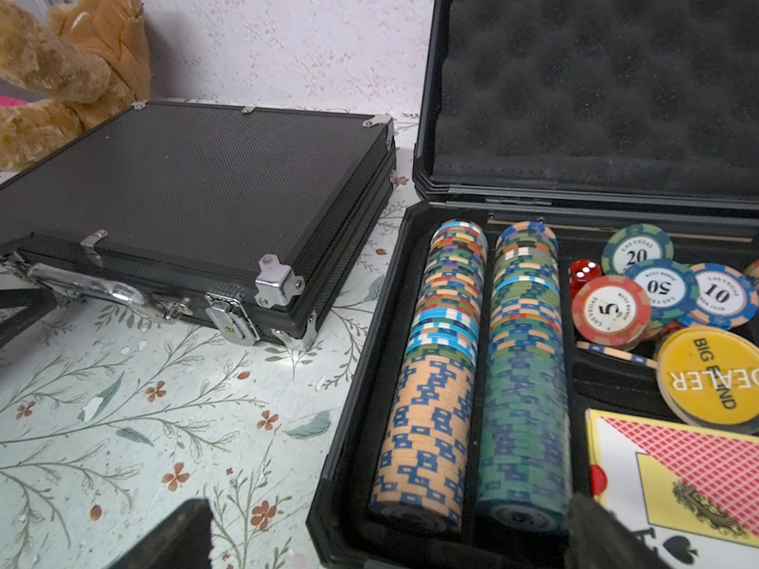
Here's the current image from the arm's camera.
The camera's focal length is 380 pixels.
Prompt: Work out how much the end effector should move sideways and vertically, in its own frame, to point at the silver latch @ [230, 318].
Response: Left by 105 mm and down by 28 mm.

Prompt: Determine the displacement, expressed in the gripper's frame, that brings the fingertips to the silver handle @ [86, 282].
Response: Left by 222 mm, down by 21 mm and forward by 189 mm.

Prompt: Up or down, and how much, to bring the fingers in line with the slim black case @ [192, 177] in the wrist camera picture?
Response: Up by 37 mm.

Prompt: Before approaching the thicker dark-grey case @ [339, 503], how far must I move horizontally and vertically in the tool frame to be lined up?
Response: Left by 22 mm and down by 50 mm.

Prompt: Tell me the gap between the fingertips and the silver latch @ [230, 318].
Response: Roughly 187 mm.

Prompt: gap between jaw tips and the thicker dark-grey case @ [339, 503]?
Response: Roughly 70 mm.

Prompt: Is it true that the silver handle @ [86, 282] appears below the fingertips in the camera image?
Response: No.

